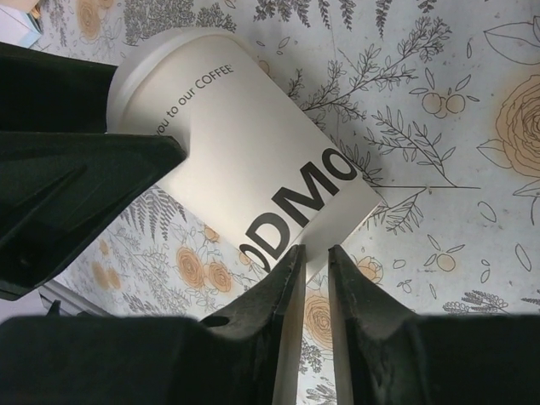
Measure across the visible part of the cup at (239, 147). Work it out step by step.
True size ≈ 6.9 cm
Edge pixels: (181, 203), (290, 100)
Apparent size = √((290 - 181)² + (203 - 100)²) = 150 px
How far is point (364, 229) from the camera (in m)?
0.206
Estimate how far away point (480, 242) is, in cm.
17.0
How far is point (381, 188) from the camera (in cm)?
19.3
